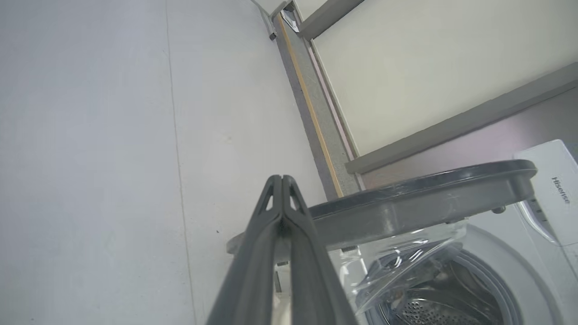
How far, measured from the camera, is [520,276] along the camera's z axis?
411 millimetres

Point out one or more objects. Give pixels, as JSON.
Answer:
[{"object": "grey skirting strip", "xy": [315, 112]}, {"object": "washing machine", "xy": [496, 252]}]

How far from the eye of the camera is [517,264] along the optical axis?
414 mm

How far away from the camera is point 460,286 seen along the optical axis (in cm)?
47.5
